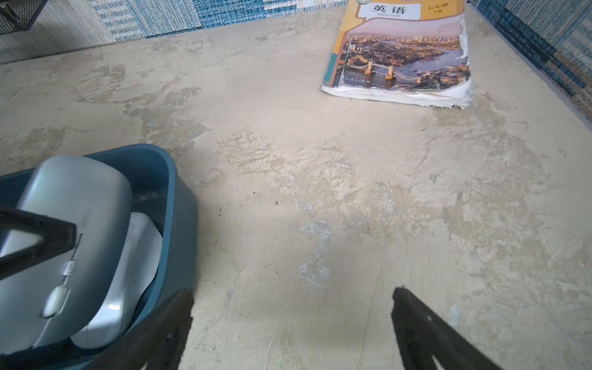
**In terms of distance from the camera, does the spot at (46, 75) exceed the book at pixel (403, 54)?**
Yes.

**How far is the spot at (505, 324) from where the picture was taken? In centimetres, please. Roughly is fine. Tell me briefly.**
16 cm from the camera.

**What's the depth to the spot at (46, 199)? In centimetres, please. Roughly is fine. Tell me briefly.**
The depth is 13 cm.

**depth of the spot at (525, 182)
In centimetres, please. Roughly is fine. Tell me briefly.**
It's about 21 cm away.

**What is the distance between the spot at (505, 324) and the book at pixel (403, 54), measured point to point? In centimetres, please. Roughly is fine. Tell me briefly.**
Somewhere around 31 cm.

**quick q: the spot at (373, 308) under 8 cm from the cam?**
No.

